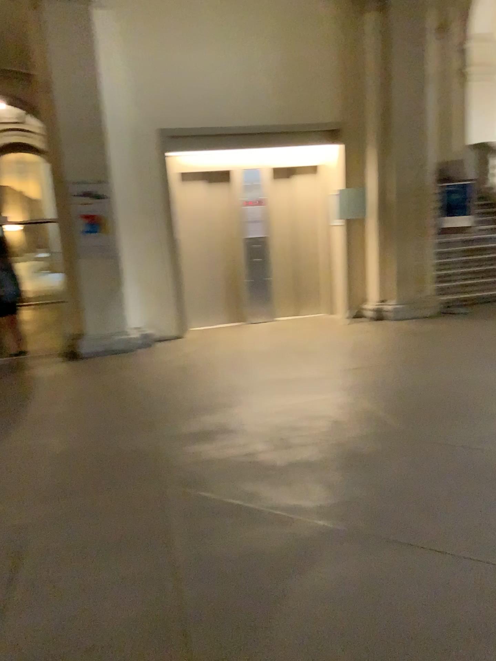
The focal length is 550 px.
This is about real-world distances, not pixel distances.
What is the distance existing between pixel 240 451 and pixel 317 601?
1528 millimetres

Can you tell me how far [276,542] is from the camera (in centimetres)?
263

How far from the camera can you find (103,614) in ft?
7.31

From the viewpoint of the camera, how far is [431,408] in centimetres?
419

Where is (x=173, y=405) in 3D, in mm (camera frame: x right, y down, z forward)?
(-629, 700, 4684)

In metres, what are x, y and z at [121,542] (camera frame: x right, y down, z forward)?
(-0.62, 1.08, 2.71)

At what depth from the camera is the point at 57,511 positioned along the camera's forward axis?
3047 mm

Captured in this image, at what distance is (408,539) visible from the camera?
2.58 m

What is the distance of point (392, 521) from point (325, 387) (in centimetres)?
220

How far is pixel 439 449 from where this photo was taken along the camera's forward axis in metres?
3.48

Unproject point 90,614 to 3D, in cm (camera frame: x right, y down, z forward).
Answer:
(-64, 118, 223)

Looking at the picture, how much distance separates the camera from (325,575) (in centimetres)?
237

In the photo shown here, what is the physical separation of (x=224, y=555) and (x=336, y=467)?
1.04m

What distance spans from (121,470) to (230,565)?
50.1 inches

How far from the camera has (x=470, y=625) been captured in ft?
6.74

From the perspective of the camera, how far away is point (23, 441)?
13.3 ft
